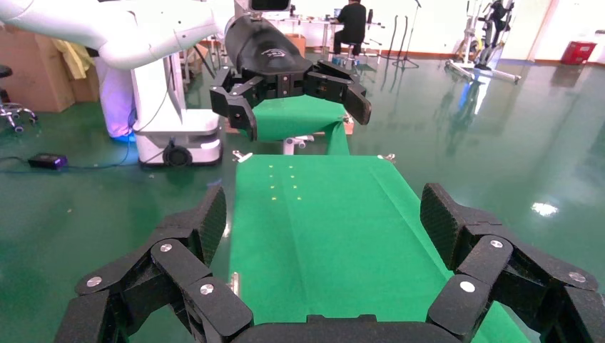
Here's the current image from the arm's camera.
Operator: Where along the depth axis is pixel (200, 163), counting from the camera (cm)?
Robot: 188.8 cm
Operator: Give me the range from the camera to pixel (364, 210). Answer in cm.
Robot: 88.2 cm
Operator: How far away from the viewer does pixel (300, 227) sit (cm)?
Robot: 80.7 cm
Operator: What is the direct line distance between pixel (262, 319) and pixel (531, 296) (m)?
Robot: 0.563 m
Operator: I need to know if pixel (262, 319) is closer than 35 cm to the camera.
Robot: no
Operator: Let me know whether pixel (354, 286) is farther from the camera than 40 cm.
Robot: yes
